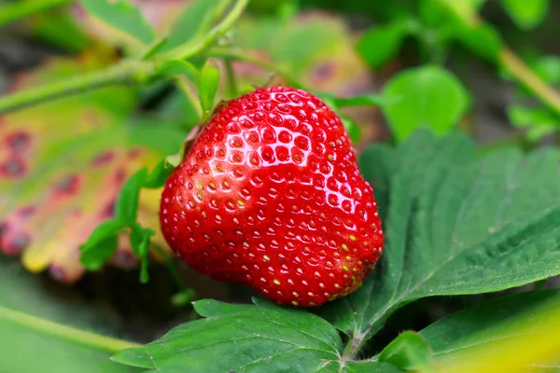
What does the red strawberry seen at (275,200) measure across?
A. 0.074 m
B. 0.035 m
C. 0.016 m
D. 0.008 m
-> B.
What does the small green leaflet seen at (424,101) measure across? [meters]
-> 0.020 m.
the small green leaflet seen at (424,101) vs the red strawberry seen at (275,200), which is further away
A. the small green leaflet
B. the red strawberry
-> A.
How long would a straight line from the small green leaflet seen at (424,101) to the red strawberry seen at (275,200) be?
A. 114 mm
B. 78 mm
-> B.
